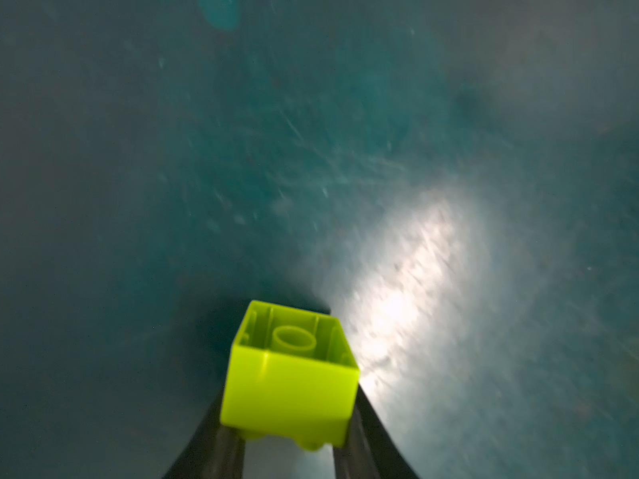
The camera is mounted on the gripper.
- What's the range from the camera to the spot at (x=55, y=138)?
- Approx. 7.4 centimetres
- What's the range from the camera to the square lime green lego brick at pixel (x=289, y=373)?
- Approx. 6.3 centimetres
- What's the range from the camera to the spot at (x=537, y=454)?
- Approx. 11.8 centimetres
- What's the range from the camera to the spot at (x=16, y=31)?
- Approx. 6.9 centimetres
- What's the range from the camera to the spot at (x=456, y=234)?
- Approx. 10.2 centimetres
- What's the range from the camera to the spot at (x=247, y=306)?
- Approx. 9.0 centimetres
